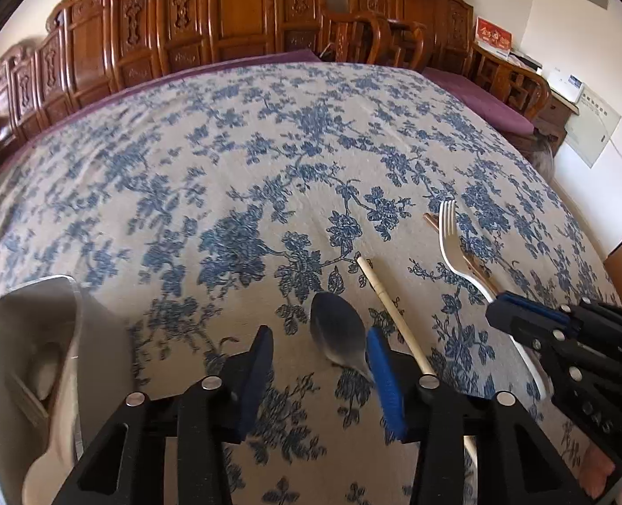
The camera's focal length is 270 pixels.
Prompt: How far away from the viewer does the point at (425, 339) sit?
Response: It's about 14.5 cm away.

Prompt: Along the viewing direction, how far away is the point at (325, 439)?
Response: About 11.1 cm.

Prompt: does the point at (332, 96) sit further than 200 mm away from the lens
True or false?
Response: True

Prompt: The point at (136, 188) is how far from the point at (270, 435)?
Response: That's roughly 23.8 cm.

